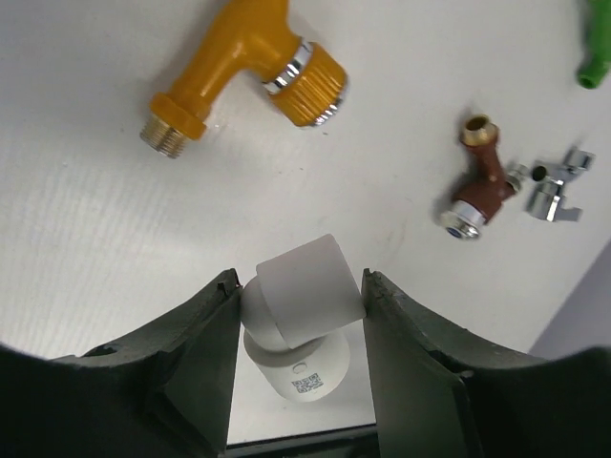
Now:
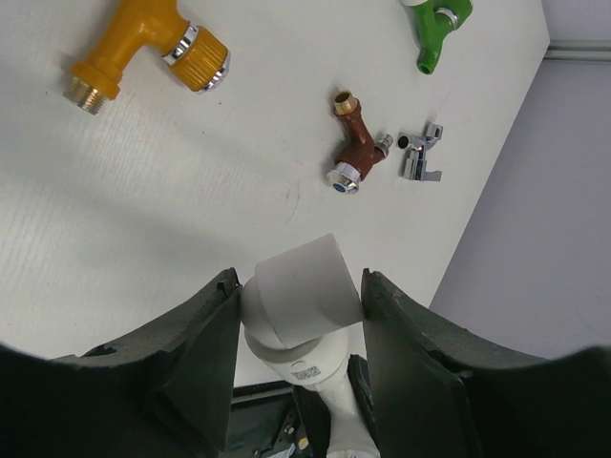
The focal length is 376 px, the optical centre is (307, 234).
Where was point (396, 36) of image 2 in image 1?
[558, 41]
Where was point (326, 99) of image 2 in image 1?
[454, 124]
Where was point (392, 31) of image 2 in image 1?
[554, 35]
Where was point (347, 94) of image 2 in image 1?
[484, 120]
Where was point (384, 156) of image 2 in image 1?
[514, 193]
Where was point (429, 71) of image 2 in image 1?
[592, 84]
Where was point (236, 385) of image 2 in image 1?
[303, 431]
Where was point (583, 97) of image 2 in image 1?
out of view
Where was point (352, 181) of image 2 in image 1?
[472, 227]
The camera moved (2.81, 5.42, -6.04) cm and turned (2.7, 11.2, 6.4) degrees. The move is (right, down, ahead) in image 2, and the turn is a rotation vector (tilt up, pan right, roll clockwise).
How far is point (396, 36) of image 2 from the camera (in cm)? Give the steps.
In image 1: (558, 41)
Lens distortion: small
Without the rotation = (558, 41) rotated by (-2.7, -11.2, -6.4) degrees = (440, 60)
Shift in x = 440 - 396 = 44 px
Pixels from centre = 440 - 307 = 133 px
Depth = (focal length · move right - pixels from centre · move ahead) / shift = (376 · 2.81 - 133 · (-6.04)) / 44 = (1056.56 - (-803.32)) / 44 = 1859.88 / 44 = 42.3 cm
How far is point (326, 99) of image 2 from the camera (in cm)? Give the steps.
In image 1: (454, 124)
Lens distortion: small
Without the rotation = (454, 124) rotated by (-2.7, -11.2, -6.4) degrees = (362, 137)
Shift in y = 137 - 99 = 38 px
Pixels from centre = 137 - 234 = -97 px
Depth = (focal length · move down - pixels from centre · move ahead) / shift = (376 · 5.42 - (-97) · (-6.04)) / 38 = (2037.92 - 585.88) / 38 = 1452.04 / 38 = 38.2 cm
